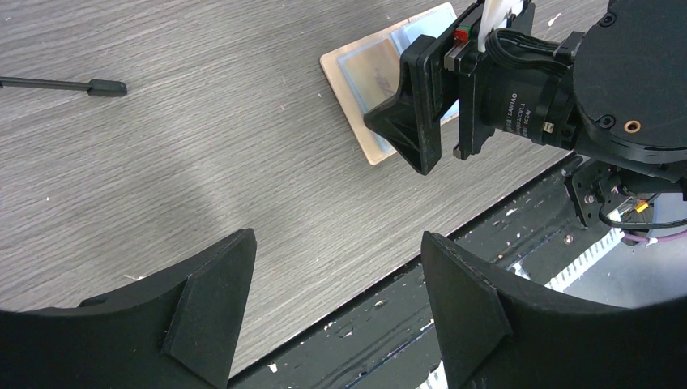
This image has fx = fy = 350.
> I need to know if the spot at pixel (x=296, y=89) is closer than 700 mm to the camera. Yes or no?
yes
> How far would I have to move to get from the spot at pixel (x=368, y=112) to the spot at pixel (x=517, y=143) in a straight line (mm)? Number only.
185
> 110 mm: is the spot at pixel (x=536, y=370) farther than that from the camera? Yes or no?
no
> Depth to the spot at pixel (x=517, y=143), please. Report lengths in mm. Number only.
383
